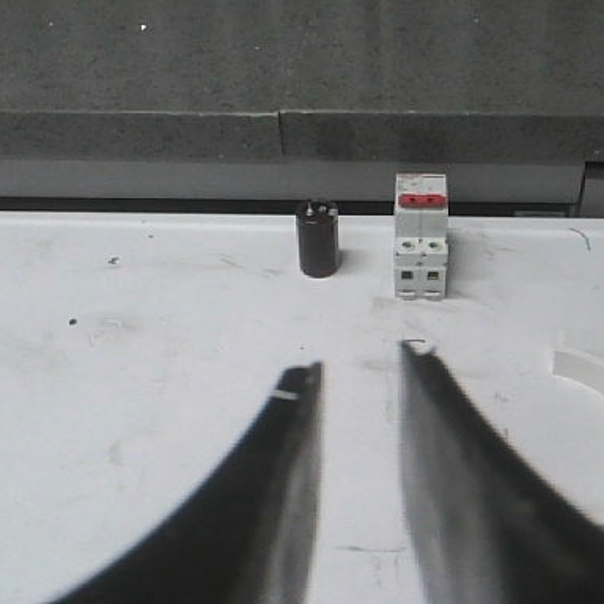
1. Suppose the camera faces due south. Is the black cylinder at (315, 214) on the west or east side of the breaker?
East
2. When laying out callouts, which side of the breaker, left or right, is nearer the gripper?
Left
